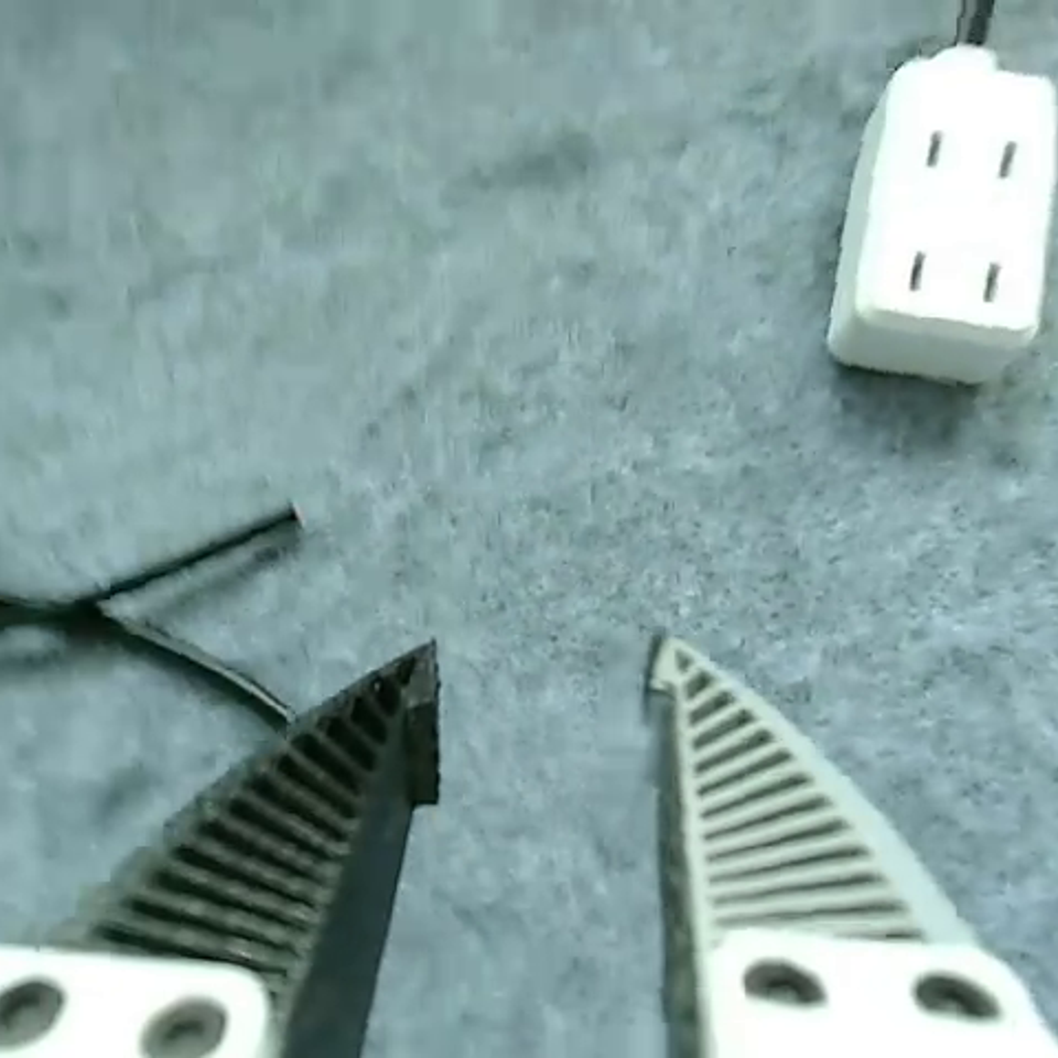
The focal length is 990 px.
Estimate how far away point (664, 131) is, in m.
0.194
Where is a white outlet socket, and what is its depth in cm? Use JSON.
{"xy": [944, 214], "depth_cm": 16.5}
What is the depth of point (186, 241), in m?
0.201
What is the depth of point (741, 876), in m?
0.086
